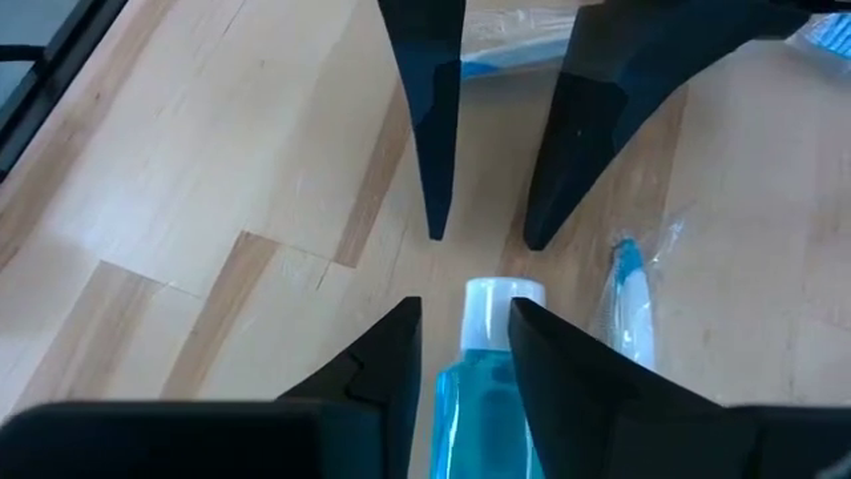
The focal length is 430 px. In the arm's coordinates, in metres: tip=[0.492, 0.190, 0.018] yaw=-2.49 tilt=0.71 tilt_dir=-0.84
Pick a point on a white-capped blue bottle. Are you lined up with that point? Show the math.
White-capped blue bottle: pixel (483, 447)
Where the gripper would land, going straight down: (466, 318)
Error right in the picture ≈ 0.003 m
Error up in the picture ≈ -0.031 m
Picture right, in the arm's axes = (cos(yaw), sin(yaw)) = (cos(-2.49), sin(-2.49)) = (-0.795, -0.606)
Picture up, in the arm's axes = (-sin(yaw), cos(yaw)) = (0.606, -0.795)
Move = error right * picture right + error up * picture up = 0.003 * (-0.795, -0.606) + (-0.031) * (0.606, -0.795) = (-0.021, 0.023) m
Target = tip + move = (0.492, 0.190) + (-0.021, 0.023) = (0.471, 0.213) m
Length of the move = sqrt((-0.021)^2 + 0.023^2) = 0.031 m
Lined up (within 0.02 m)? 0.031 >= 0.02, so no
